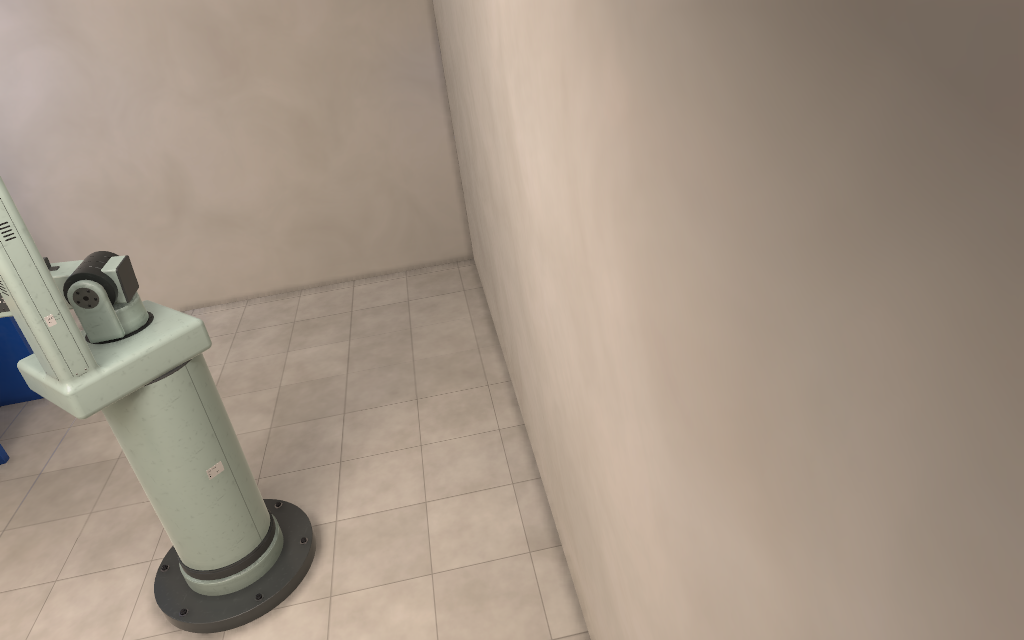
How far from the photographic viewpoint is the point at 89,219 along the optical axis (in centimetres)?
345.5

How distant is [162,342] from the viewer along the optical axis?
1641 mm

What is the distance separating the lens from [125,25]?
10.090 feet

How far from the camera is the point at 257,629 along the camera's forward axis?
6.293 ft

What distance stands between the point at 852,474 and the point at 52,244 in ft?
13.305

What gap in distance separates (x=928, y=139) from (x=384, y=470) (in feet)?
7.653

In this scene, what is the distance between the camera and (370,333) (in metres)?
3.313

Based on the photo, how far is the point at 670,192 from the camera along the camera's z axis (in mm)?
581

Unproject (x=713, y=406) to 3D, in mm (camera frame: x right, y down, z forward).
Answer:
(172, 74, 576)

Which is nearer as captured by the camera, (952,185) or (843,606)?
(952,185)

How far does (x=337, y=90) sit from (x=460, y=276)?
1143 millimetres

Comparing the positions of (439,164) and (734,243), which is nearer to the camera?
(734,243)

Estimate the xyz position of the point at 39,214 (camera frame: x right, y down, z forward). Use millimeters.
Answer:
(-2386, -533, 3402)

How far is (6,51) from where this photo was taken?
3.045m

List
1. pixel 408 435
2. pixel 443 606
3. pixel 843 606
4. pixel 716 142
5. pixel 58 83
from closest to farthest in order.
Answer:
pixel 843 606
pixel 716 142
pixel 443 606
pixel 408 435
pixel 58 83

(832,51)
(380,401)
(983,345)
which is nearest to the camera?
(983,345)

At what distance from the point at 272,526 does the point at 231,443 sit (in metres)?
0.353

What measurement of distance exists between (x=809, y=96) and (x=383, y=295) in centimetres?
341.0

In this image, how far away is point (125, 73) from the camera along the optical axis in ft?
10.393

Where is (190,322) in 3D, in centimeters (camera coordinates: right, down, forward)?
(-81.2, 0.6, 170.1)

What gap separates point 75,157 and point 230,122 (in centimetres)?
76.6

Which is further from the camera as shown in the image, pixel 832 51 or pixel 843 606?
pixel 843 606

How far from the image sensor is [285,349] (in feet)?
10.745
